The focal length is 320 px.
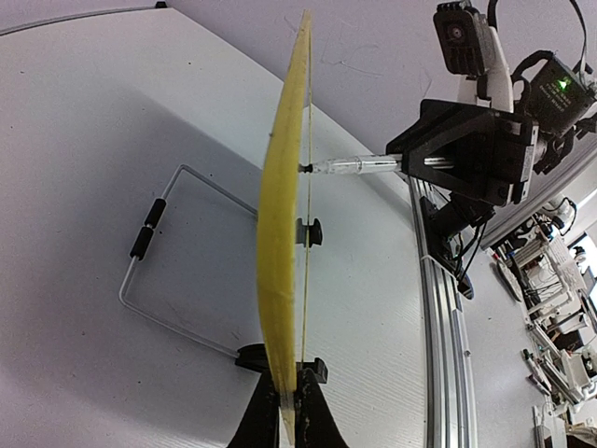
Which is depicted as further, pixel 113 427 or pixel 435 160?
pixel 435 160

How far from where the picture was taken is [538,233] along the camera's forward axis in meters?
2.100

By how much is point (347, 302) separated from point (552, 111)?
283 mm

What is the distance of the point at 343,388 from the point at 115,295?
0.693 feet

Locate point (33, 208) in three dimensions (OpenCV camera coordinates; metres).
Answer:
(-0.200, -0.007, 0.190)

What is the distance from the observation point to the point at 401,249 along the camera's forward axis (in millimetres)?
491

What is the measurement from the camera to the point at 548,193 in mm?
633

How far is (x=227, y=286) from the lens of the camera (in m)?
0.263

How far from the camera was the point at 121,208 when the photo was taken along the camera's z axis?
0.243 metres

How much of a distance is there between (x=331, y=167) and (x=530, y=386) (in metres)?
0.740

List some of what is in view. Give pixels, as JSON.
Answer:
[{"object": "wire stand", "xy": [143, 243]}]

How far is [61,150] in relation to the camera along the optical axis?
9.21 inches

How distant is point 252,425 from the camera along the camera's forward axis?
0.204 ft

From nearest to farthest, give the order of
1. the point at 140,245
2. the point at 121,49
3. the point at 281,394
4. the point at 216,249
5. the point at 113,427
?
the point at 281,394
the point at 113,427
the point at 140,245
the point at 216,249
the point at 121,49

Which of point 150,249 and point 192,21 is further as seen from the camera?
point 192,21

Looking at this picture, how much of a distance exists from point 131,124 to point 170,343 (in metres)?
0.236

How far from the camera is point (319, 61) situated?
2.130 ft

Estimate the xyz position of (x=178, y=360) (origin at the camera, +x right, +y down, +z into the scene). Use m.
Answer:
(-0.078, 0.100, 0.198)
